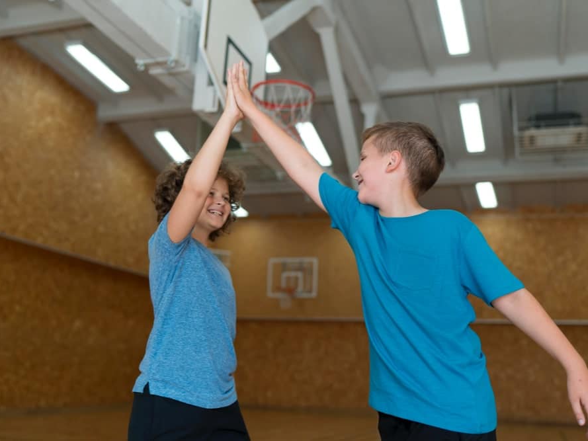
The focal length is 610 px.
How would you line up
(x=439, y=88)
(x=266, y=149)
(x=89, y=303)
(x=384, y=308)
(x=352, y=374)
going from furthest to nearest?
(x=352, y=374)
(x=89, y=303)
(x=439, y=88)
(x=266, y=149)
(x=384, y=308)

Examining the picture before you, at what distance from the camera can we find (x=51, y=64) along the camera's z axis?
9.65 meters

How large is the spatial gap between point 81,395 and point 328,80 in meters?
6.51

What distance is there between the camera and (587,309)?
451 inches

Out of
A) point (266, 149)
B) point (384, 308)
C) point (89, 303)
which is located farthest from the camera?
point (89, 303)

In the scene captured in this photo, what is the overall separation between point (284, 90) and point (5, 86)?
13.0 feet

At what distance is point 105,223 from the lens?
1063 cm

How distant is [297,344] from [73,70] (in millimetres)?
6961

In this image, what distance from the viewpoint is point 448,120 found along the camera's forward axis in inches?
387

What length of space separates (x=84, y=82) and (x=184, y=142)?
207 cm

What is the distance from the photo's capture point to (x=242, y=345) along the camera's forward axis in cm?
1334

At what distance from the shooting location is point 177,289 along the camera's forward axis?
6.16 feet

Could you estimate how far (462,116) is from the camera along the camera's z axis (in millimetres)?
9610

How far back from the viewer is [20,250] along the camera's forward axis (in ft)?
29.6

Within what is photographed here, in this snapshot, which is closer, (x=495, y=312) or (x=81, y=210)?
(x=81, y=210)

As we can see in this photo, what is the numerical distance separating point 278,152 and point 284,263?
11394mm

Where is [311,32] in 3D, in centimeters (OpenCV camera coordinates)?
(23, -254, 822)

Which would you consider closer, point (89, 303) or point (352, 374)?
point (89, 303)

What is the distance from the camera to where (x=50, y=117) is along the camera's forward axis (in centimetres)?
959

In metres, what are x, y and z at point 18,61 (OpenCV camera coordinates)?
(-4.07, -2.35, 9.04)

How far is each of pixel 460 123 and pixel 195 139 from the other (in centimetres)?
467

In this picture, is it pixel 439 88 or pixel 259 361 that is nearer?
pixel 439 88

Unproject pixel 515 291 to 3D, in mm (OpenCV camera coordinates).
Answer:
(545, 174, 1485)
